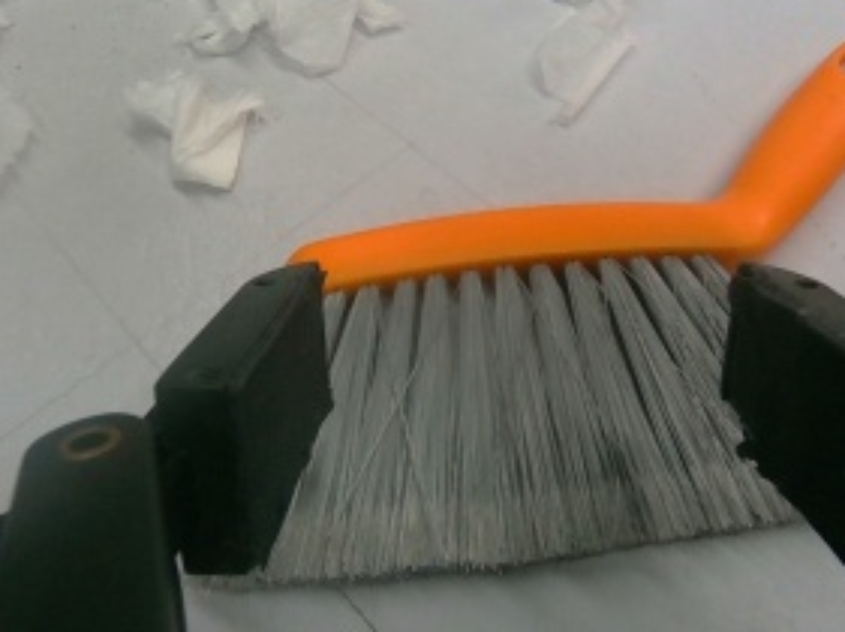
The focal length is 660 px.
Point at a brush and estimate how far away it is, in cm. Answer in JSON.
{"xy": [527, 443], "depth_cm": 12.3}
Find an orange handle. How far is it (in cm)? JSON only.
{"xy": [732, 227], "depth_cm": 16.4}
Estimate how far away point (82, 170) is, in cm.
18.6
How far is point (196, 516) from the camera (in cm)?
6.9
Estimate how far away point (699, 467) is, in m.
0.12
